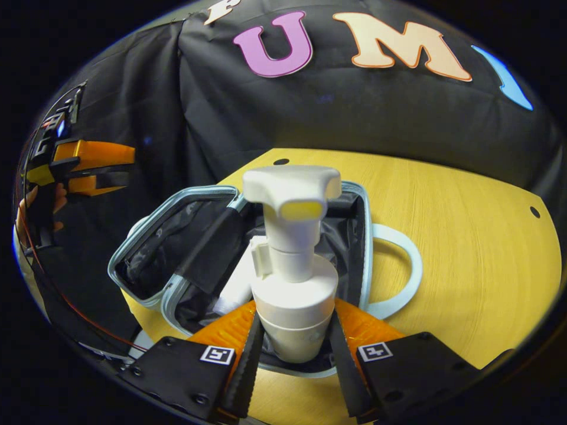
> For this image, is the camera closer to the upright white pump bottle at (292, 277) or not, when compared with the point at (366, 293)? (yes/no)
Yes
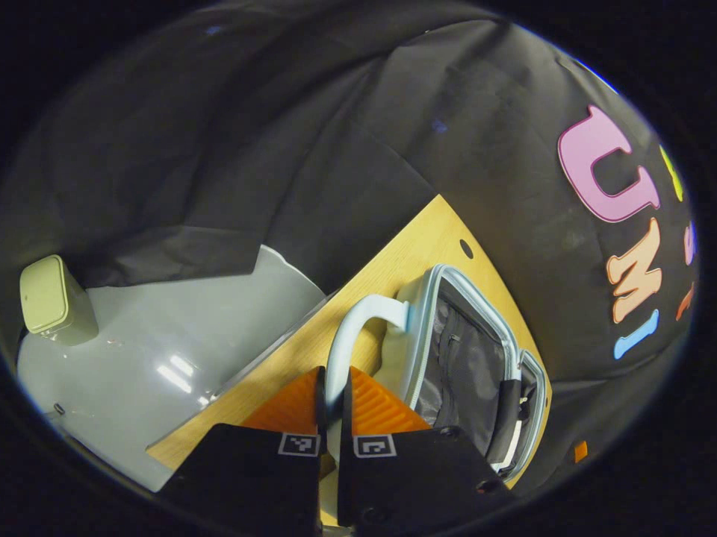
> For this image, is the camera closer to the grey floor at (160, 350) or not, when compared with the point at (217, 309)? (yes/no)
Yes
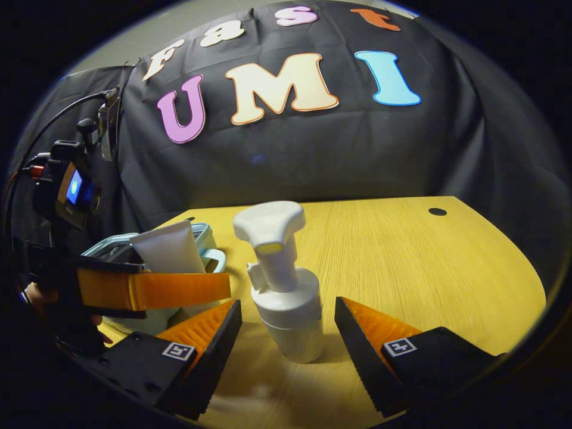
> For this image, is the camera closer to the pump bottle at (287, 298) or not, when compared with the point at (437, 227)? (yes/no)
Yes
